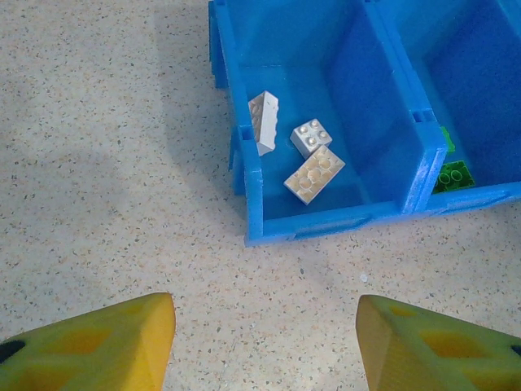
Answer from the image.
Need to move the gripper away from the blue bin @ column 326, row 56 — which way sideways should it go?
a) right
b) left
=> b)
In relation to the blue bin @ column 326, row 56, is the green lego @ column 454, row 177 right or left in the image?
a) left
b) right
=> b)
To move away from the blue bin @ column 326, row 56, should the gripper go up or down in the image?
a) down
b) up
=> a)
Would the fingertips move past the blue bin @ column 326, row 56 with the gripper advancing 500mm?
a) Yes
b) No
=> a)
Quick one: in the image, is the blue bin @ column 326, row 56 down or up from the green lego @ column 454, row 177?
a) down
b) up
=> b)
